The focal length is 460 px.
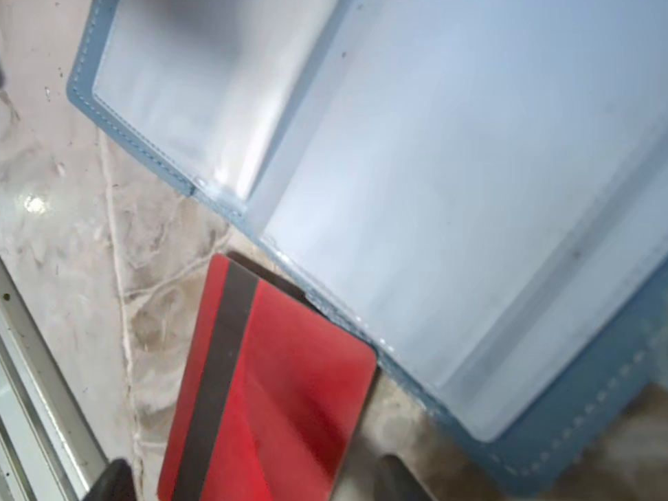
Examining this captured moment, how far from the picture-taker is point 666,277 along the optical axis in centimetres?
8.2

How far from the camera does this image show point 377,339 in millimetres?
107

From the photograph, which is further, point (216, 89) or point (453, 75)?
point (216, 89)

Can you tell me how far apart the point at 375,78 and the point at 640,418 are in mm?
75

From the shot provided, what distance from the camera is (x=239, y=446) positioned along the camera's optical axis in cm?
13.2

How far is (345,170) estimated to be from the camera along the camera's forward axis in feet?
0.35

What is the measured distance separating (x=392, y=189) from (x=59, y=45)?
0.492 ft

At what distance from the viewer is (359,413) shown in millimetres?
114

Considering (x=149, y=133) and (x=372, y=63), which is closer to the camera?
(x=372, y=63)

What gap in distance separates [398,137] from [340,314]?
0.04m

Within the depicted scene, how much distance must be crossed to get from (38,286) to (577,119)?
196 mm

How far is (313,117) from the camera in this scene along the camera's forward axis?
108 millimetres

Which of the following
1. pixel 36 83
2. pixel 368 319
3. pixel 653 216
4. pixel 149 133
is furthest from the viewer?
pixel 36 83

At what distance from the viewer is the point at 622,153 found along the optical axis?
82 millimetres

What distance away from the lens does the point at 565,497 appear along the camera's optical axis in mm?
98

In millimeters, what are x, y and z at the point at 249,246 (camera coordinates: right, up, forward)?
(-24, 1, 128)

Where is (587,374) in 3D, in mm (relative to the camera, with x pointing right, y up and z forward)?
(41, -19, 88)
